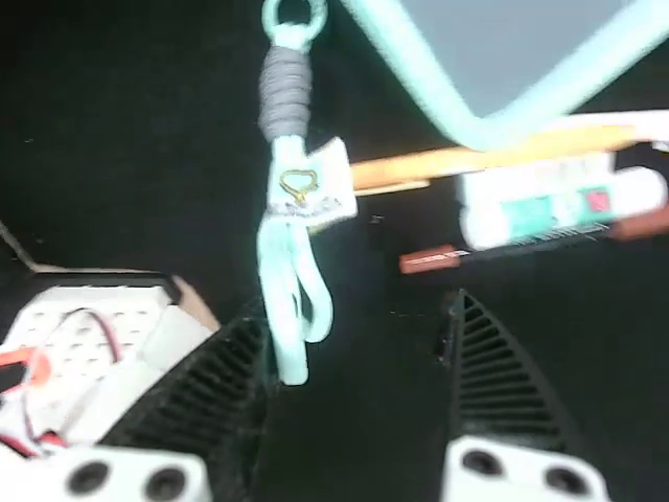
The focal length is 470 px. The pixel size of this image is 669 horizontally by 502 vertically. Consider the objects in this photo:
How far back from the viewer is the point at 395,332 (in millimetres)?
233

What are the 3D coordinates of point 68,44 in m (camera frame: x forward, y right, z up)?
(0.179, -0.103, 0.078)

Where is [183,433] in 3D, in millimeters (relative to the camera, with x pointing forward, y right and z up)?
(87, -29, -33)

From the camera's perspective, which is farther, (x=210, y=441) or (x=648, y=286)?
(x=648, y=286)

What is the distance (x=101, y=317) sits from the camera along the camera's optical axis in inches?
7.86

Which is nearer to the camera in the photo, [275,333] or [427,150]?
[275,333]

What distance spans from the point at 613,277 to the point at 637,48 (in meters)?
0.103

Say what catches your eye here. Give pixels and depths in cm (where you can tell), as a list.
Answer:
- orange pencil (470, 161): 19.6 cm
- strap (297, 197)
- white-green tube (554, 204): 20.3 cm

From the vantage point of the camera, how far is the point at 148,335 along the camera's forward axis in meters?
0.196

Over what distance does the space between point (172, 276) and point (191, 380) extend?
12.6 centimetres

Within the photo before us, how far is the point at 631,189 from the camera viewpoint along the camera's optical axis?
0.202m

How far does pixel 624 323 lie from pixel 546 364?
0.043 meters

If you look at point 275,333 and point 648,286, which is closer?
point 275,333

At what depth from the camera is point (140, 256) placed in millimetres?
211

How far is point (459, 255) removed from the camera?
8.53 inches

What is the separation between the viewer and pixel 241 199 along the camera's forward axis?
20.5 cm

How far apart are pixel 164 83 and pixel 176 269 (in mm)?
79

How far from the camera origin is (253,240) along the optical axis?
211 mm
